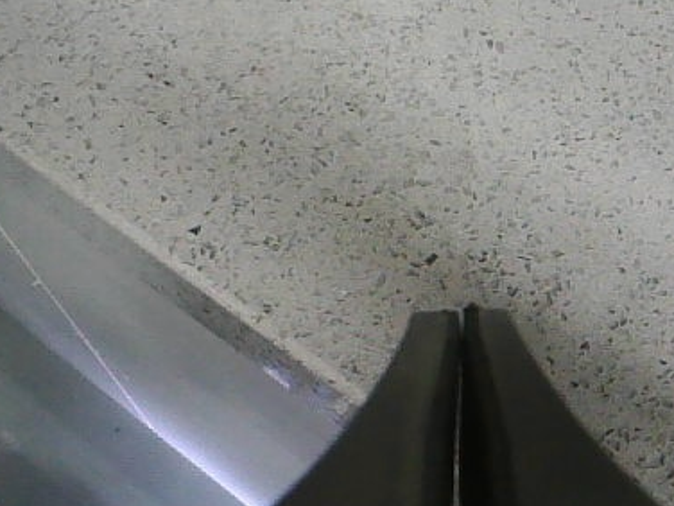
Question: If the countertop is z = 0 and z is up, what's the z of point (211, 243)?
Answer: 0.0 cm

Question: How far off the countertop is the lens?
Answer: 21.9 cm

